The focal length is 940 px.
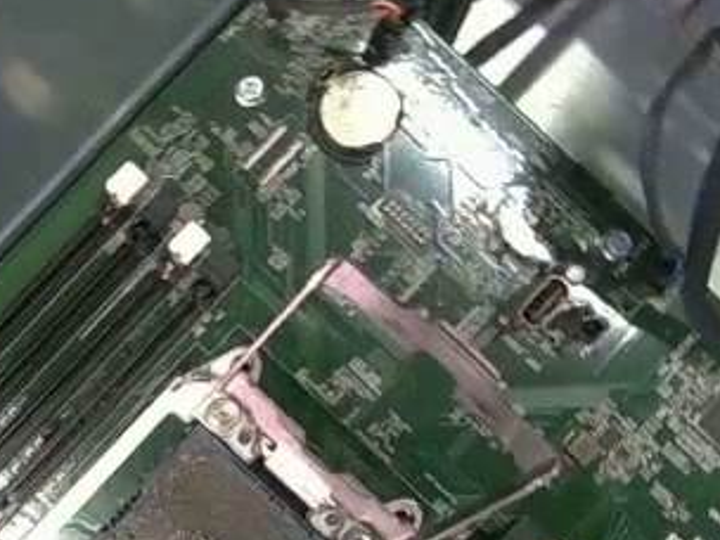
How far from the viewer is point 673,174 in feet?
0.888

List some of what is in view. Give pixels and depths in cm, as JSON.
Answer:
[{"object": "metal load plate", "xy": [420, 368], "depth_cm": 24.2}]

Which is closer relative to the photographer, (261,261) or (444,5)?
(261,261)

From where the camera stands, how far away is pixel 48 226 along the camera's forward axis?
23.3 cm

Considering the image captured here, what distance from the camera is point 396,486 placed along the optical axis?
9.39 inches

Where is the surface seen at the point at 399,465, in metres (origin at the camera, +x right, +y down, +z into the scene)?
(0.010, 0.050, 0.239)

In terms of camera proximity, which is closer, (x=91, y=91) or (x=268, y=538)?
(x=91, y=91)

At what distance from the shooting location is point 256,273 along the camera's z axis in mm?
239

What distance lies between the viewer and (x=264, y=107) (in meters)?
0.244

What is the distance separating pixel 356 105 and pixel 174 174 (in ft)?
0.161

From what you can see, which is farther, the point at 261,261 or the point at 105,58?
the point at 261,261

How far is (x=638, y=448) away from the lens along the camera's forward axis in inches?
9.76

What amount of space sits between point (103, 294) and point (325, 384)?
0.199 feet

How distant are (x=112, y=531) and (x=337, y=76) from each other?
0.127 m

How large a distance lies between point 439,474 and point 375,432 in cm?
2.0

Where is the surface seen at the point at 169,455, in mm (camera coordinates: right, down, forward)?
(-48, 47, 229)

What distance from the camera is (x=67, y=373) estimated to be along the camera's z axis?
0.226 meters

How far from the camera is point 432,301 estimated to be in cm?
24.5
